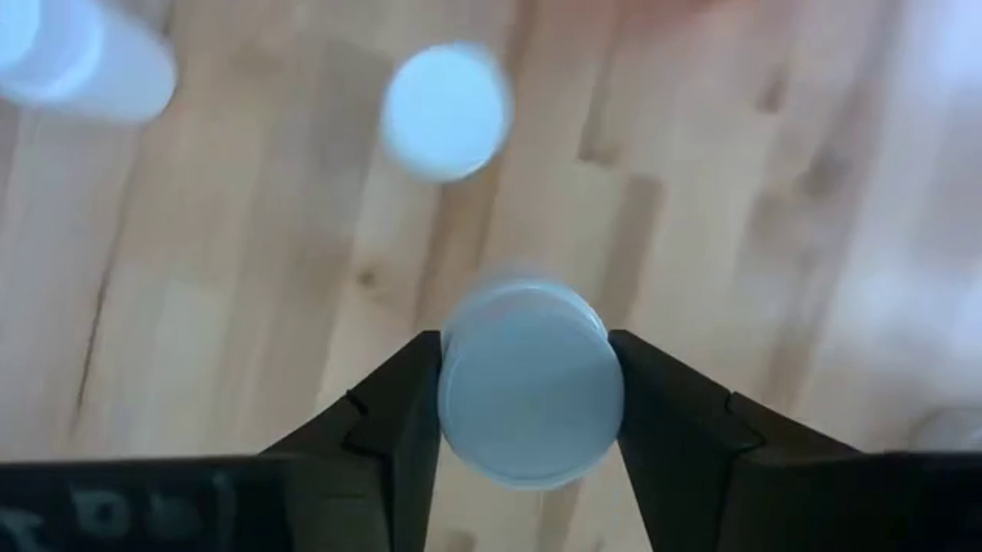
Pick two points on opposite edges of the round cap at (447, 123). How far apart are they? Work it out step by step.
Actual size ≈ 3.8 cm
Endpoints: (447, 45), (447, 180)
Size in pixels = 180 - 45 = 135 px
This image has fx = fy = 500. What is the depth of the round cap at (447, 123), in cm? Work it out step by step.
Distance = focal length × actual size / size in pixels = 500 × 3.8 / 135 = 14.1 cm
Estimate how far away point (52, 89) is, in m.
0.146
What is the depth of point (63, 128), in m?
0.193
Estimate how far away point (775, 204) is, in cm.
23.6
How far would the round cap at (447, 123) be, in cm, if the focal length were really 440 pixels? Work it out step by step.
Distance = focal length × actual size / size in pixels = 440 × 3.8 / 135 = 12.4 cm
